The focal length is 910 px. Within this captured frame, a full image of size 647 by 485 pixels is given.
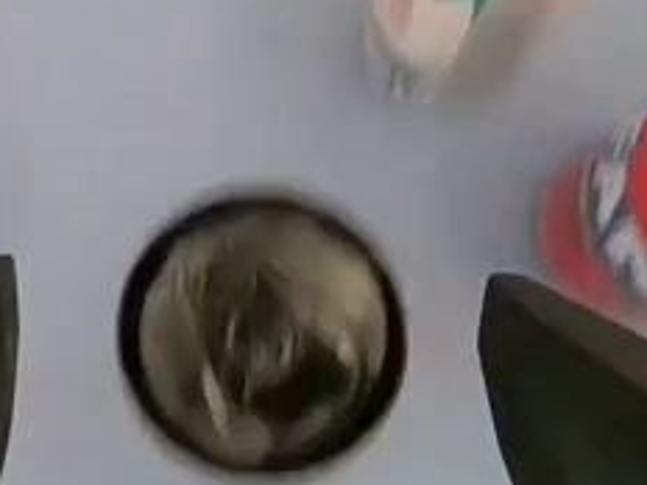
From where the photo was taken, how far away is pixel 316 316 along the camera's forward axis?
17.3 centimetres

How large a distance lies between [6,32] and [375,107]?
145mm

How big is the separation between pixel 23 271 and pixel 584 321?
0.876 feet

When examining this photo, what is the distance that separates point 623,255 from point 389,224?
3.93 inches

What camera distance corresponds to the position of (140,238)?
1.076 feet

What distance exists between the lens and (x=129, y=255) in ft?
1.074

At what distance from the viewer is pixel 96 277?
1.070 feet

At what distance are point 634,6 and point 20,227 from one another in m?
0.237

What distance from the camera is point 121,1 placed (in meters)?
0.338

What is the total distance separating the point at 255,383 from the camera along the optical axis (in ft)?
0.564

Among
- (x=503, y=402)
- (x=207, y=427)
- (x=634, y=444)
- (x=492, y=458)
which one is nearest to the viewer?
(x=634, y=444)

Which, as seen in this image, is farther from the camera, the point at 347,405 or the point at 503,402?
the point at 347,405

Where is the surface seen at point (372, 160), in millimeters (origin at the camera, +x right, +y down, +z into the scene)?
(16, -30, 332)

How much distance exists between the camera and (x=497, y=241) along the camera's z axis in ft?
1.082

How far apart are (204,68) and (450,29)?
120 millimetres

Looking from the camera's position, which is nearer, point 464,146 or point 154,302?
point 154,302

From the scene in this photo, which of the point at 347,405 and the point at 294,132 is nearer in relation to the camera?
the point at 347,405

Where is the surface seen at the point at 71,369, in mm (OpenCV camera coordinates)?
(-92, 46, 322)

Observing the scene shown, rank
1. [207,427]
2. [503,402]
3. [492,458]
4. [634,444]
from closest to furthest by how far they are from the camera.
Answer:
[634,444], [503,402], [207,427], [492,458]

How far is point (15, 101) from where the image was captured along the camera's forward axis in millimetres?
333

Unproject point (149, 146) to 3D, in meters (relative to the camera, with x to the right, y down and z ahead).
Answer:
(-0.066, -0.036, 0.332)

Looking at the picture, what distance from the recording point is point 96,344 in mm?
324

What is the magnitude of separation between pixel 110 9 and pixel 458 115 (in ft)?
0.449
